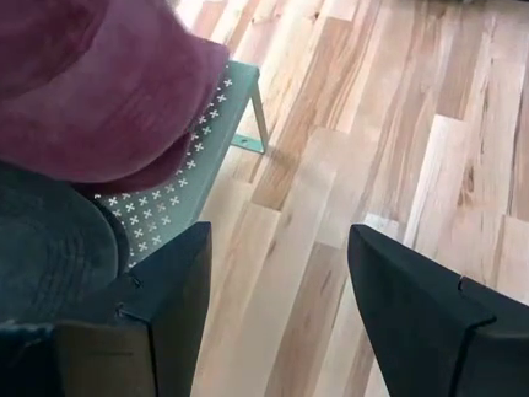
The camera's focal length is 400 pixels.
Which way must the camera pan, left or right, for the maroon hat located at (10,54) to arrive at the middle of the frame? left
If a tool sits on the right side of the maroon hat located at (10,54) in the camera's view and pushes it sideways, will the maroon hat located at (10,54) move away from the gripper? yes
